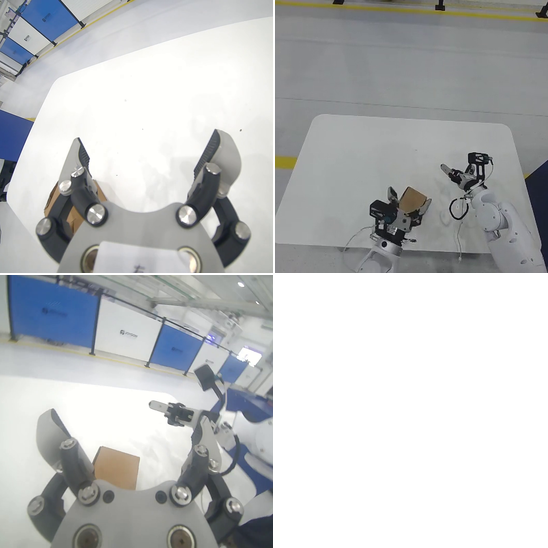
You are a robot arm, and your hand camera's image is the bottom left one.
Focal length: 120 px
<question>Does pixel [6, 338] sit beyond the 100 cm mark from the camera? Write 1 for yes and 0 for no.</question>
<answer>1</answer>
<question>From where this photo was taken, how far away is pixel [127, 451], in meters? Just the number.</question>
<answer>0.349</answer>
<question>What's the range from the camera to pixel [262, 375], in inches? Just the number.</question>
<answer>188.1</answer>
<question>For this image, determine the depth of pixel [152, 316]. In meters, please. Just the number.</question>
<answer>2.756</answer>
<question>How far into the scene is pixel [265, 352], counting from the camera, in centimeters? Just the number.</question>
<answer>468.0</answer>
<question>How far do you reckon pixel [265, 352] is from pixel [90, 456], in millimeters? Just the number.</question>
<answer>7441</answer>
